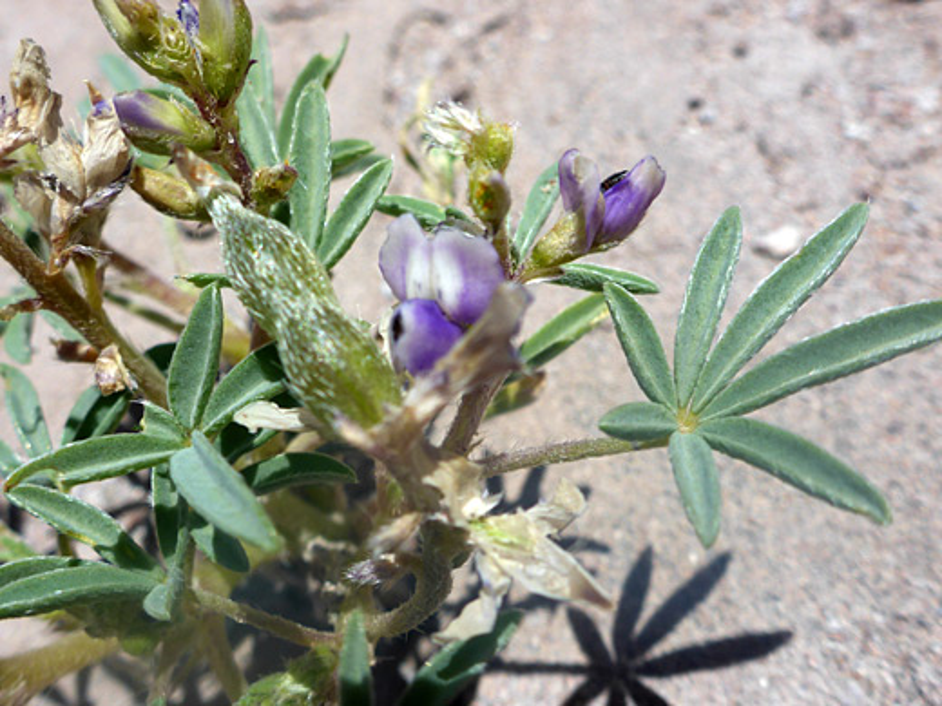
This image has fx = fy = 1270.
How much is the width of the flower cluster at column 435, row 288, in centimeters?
1.1 cm wide.
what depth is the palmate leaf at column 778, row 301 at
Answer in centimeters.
It's about 10.5 cm away.
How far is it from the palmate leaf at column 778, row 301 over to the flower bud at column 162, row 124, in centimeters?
Approximately 5.1 cm.
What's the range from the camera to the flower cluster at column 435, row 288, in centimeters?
Its depth is about 9.3 cm.
